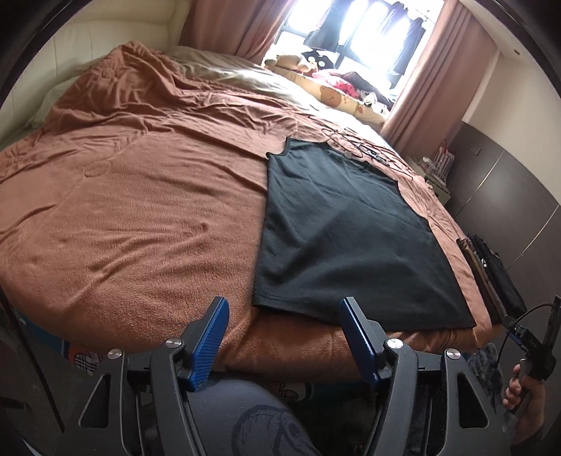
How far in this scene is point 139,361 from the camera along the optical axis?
2.45 inches

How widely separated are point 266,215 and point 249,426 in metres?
0.255

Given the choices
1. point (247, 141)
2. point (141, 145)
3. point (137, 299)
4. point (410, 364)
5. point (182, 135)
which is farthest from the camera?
point (247, 141)

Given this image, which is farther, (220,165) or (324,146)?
(324,146)

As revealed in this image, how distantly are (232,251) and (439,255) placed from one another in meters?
0.507

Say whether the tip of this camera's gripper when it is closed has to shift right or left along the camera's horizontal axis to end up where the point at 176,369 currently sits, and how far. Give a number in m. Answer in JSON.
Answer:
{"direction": "left", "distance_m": 0.038}

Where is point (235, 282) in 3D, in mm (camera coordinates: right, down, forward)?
(-47, 42, 218)

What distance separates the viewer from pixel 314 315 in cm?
21.1

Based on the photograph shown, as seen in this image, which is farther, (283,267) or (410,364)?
(283,267)

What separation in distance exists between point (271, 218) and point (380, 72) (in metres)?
2.460

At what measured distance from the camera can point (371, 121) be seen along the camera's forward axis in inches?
60.23

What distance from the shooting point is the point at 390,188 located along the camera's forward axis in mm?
632

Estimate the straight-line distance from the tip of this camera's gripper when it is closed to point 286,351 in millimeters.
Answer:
87

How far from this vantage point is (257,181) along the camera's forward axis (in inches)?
14.54

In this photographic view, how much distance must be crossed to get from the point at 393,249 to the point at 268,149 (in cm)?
37.2

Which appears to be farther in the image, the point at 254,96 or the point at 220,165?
the point at 254,96

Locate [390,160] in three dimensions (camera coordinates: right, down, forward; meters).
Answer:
(0.531, -0.397, 0.892)

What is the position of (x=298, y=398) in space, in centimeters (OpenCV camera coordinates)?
(3.4, 29.2, 32.6)

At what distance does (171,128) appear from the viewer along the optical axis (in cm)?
42.0

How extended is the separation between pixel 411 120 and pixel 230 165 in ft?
5.772

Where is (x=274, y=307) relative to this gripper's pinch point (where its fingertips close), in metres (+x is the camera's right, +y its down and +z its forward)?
(-0.006, 0.027, 0.070)

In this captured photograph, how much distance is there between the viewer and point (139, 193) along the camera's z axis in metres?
0.251

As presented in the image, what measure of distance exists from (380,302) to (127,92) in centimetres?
79.9

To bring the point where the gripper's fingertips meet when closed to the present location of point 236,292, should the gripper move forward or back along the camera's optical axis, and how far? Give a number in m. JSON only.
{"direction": "forward", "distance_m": 0.080}

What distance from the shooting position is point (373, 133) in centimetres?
128.9

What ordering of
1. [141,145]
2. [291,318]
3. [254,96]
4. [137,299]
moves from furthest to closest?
[254,96] > [141,145] > [291,318] > [137,299]

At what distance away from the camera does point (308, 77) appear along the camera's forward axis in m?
1.295
